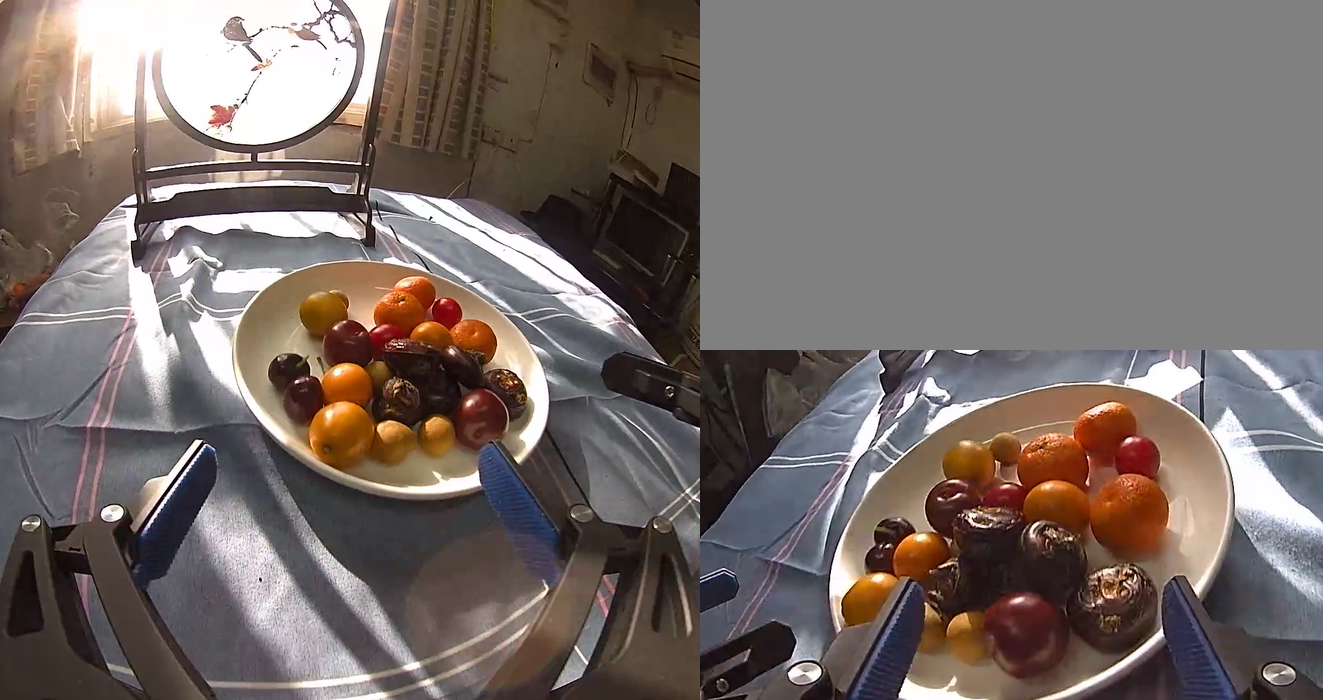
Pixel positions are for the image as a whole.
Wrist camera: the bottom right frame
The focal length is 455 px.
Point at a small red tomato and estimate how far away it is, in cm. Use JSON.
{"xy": [1137, 456], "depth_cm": 27.7}
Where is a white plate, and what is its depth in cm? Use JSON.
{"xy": [1195, 440], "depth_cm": 26.5}
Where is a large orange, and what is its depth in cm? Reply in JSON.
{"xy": [869, 596], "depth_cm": 23.9}
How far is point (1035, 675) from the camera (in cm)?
19.2
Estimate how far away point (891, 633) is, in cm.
9.1
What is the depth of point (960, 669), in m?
0.220
